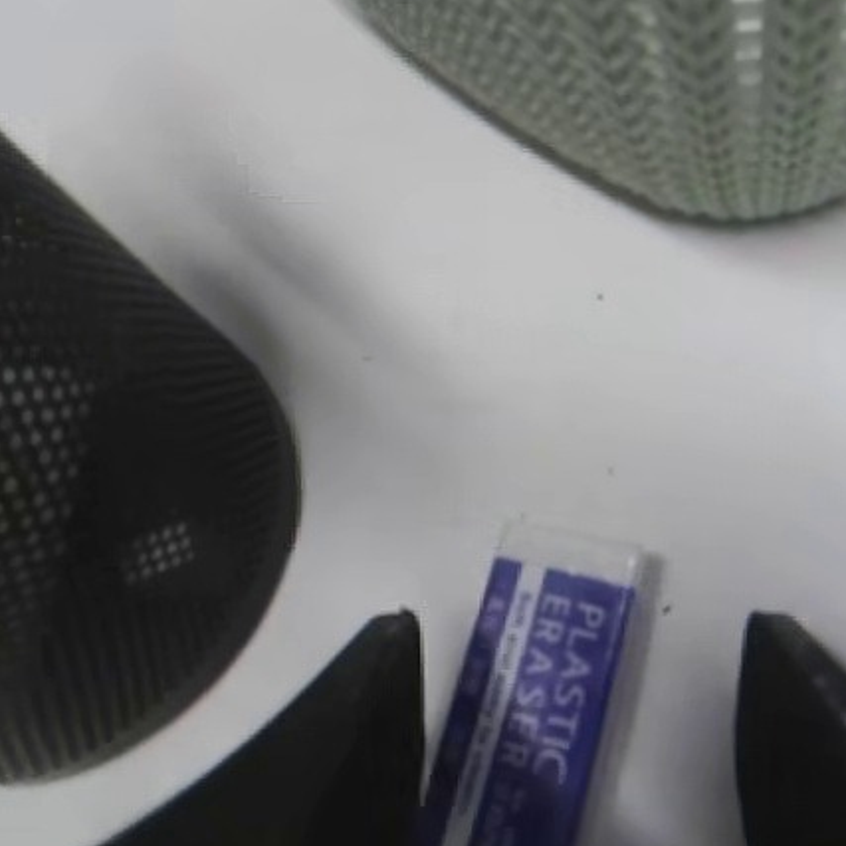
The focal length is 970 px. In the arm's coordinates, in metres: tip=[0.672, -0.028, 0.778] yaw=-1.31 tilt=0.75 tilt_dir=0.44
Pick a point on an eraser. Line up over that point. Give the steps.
Eraser: pixel (533, 732)
Where the gripper would land: (577, 708)
Offset right in the image ≈ -0.005 m
Offset up in the image ≈ -0.003 m
Image right, in the arm's axes = (cos(yaw), sin(yaw)) = (cos(-1.31), sin(-1.31)) = (0.258, -0.966)
Image up, in the arm's axes = (-sin(yaw), cos(yaw)) = (0.966, 0.258)
Move = offset right × image right + offset up × image up = -0.005 × (0.258, -0.966) + (-0.003) × (0.966, 0.258) = (-0.004, 0.004) m
Goal = tip + move = (0.672, -0.028) + (-0.004, 0.004) = (0.668, -0.024) m
Distance to move = √((-0.004)² + 0.004²) = 0.006 m
Lined up before the move (within 0.02 m)? 0.006 < 0.02, so yes
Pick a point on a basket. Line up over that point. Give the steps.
Basket: pixel (714, 82)
Where the gripper would land: (577, 708)
Offset right in the image ≈ 0.021 m
Offset up in the image ≈ 0.062 m
Image right, in the arm's axes = (cos(yaw), sin(yaw)) = (cos(-1.31), sin(-1.31)) = (0.258, -0.966)
Image up, in the arm's axes = (-sin(yaw), cos(yaw)) = (0.966, 0.258)
Move = offset right × image right + offset up × image up = 0.021 × (0.258, -0.966) + 0.062 × (0.966, 0.258) = (0.065, -0.004) m
Goal = tip + move = (0.672, -0.028) + (0.065, -0.004) = (0.737, -0.032) m
Distance to move = √(0.065² + (-0.004)²) = 0.065 m
Lined up before the move (within 0.02 m)? 0.065 ≥ 0.02, so no
